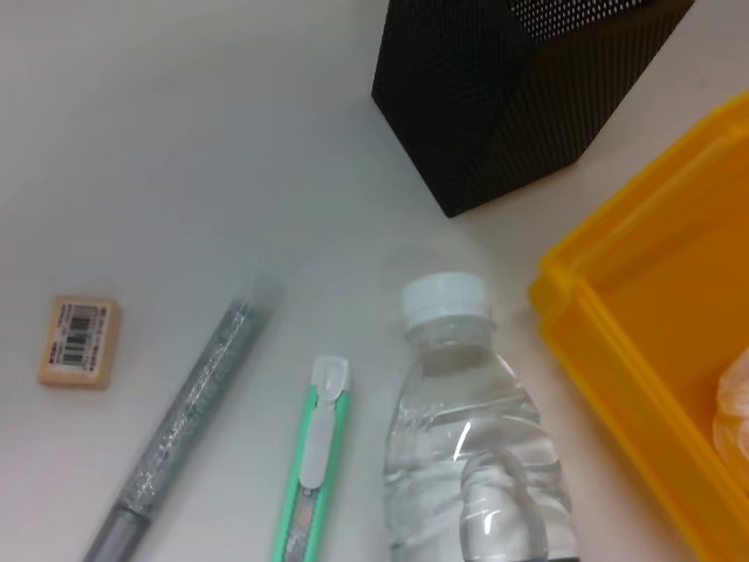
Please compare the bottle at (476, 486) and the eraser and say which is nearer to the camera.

the bottle

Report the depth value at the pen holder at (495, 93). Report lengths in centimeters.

23.5 centimetres

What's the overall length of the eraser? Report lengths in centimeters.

3.2 centimetres

